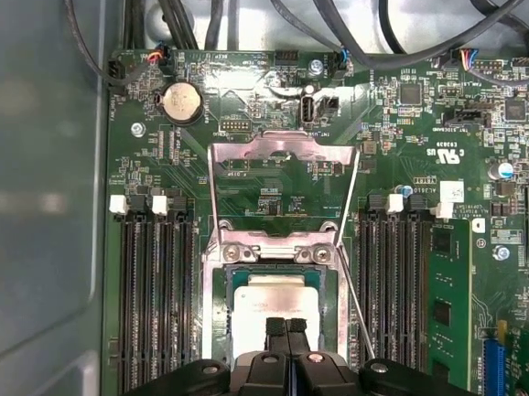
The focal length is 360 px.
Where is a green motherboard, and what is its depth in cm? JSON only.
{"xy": [439, 138], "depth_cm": 19.5}
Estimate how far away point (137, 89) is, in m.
0.194
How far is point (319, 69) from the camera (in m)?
0.195
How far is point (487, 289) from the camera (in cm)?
19.2
